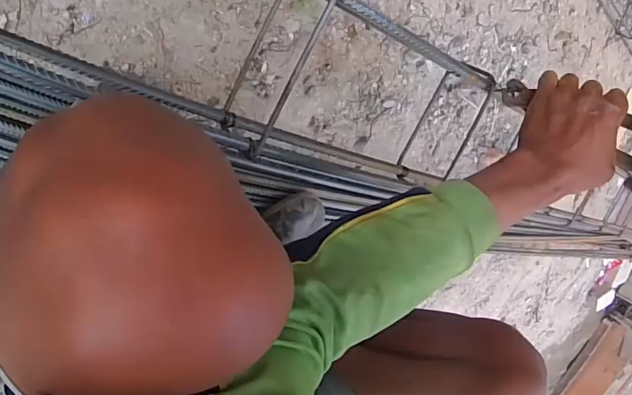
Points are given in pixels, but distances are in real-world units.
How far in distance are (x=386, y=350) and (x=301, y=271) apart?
9.70 inches

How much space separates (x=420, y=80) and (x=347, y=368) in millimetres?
507

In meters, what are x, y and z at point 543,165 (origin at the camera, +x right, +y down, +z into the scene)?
(0.185, -0.019, 0.360)

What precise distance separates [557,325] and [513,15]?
149.5 cm

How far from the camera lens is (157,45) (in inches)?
20.03

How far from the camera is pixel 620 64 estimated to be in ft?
3.824

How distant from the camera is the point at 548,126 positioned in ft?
1.228

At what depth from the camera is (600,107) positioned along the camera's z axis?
0.351 m

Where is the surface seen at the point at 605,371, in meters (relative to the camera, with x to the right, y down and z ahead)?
(1.427, 1.019, 2.045)

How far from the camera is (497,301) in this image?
131.6 centimetres

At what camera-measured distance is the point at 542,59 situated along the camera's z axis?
0.944m

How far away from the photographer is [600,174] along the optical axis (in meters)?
0.368

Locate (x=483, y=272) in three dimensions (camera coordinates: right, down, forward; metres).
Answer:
(0.415, 0.206, 1.158)

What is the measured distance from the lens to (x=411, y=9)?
2.292 feet

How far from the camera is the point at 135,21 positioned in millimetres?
485
